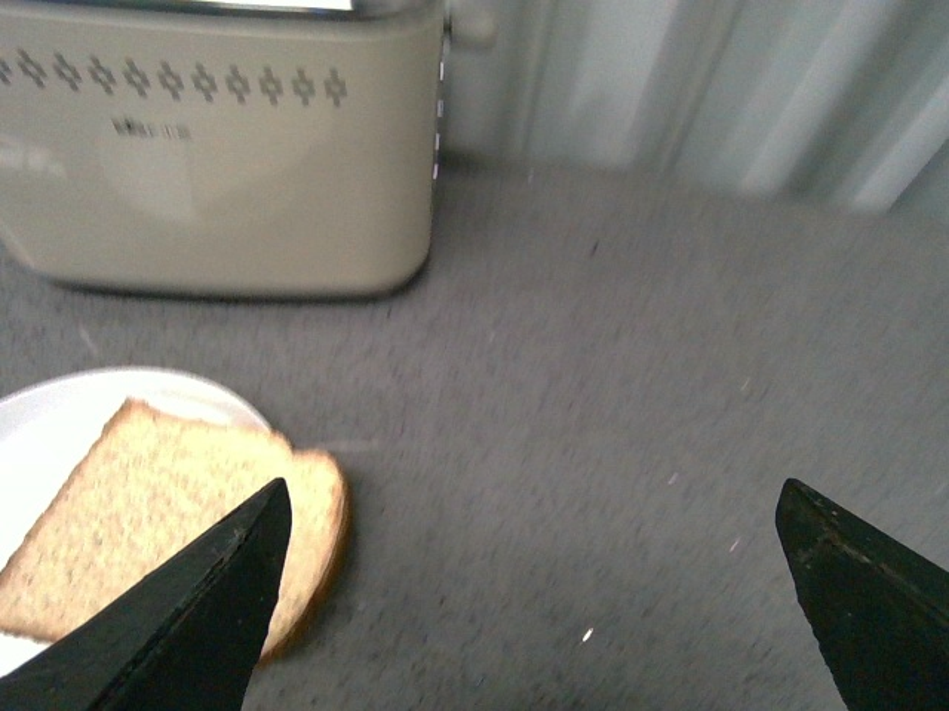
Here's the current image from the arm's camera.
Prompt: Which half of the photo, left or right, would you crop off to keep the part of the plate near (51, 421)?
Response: right

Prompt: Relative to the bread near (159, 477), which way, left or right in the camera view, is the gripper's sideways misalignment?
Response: right

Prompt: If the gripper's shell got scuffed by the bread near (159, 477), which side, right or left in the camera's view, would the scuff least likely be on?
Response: right

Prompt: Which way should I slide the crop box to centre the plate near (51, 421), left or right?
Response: left

